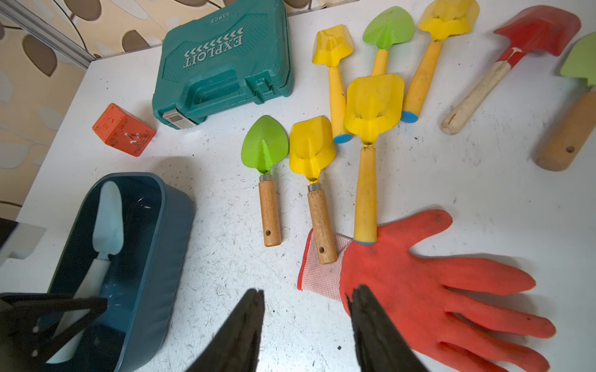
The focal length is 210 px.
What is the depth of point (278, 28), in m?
0.321
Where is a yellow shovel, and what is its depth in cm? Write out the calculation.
Location: (375, 93)
Endpoints: (359, 242), (377, 75)
Span in the image = √((377 - 359)² + (242 - 75)²) = 168 px
Real span ≈ 19.8 cm
Depth = focal length · real span / span in the image = 210 · 19.8 / 168 = 24.8 cm
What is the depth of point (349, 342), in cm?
22.3
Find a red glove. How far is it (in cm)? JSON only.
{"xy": [408, 282], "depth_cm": 21.2}
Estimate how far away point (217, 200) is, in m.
0.324
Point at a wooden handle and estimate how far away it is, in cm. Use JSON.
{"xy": [454, 123], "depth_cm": 23.8}
